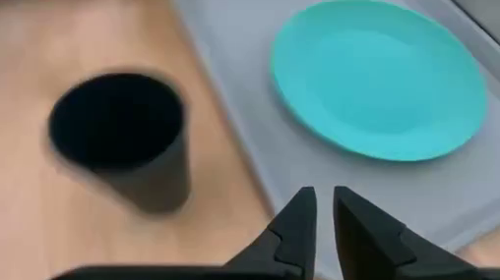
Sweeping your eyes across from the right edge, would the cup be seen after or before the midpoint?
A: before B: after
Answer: B: after
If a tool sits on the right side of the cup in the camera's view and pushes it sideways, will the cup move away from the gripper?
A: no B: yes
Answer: B: yes
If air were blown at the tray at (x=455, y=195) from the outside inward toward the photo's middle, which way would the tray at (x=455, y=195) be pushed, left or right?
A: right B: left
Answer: B: left
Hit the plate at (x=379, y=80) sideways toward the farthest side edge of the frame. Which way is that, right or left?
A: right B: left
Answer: B: left
